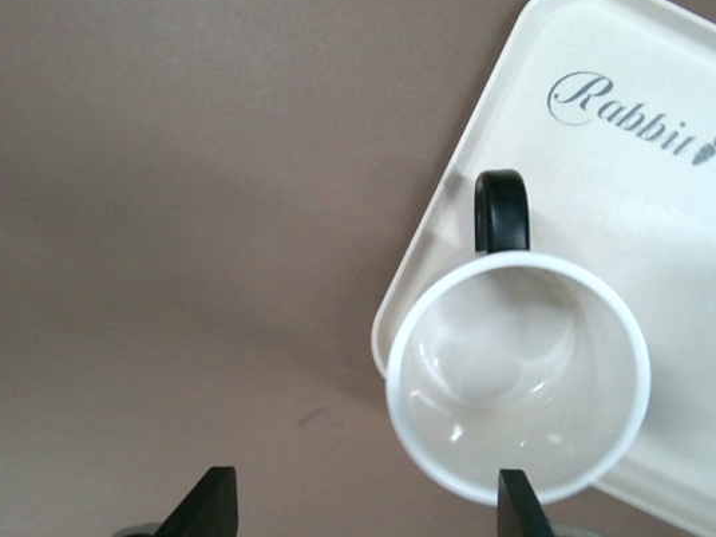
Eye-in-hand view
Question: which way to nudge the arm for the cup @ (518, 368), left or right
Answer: Right.

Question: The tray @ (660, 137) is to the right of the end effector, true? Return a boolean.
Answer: True

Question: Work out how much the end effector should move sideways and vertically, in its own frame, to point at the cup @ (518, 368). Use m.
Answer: Right: 0.073 m and up: 0.020 m.

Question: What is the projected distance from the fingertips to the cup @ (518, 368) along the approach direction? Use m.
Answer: 0.110 m.

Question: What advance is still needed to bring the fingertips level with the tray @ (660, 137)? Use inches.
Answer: 3.9 in.

